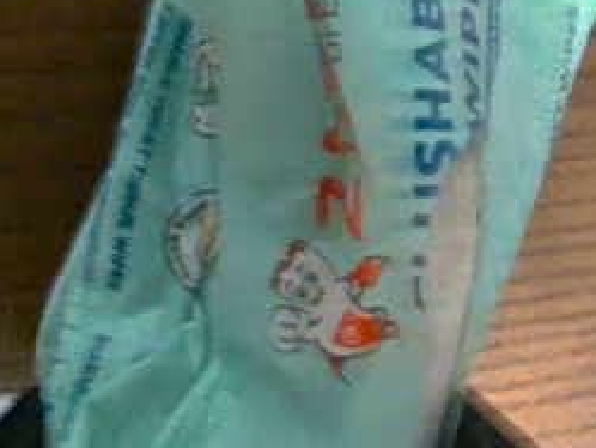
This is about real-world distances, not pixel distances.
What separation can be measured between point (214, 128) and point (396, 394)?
0.032 metres

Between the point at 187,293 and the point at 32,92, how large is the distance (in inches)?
1.41

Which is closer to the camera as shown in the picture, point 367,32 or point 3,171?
point 367,32

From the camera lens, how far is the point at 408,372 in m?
0.078

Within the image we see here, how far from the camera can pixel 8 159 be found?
9.5cm

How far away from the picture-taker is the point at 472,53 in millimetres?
77

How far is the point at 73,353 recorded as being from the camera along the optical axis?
8.0cm

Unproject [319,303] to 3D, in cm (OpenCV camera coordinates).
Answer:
(0.2, 0.7, 7.6)

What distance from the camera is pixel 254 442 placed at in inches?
3.04

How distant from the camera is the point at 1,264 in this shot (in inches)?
3.86

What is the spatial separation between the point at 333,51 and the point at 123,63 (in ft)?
0.114

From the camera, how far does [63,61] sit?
94mm

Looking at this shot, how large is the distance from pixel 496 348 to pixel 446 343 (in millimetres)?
55

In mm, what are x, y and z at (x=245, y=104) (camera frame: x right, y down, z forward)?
(-5, -12, 75)

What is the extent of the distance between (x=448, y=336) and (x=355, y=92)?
0.085 feet

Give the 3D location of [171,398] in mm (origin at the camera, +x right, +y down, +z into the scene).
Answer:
(-13, 17, 78)

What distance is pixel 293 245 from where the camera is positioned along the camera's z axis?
76 millimetres

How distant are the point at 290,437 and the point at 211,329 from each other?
0.042 ft

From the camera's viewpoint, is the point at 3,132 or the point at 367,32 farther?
the point at 3,132

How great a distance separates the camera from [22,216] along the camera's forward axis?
0.320ft
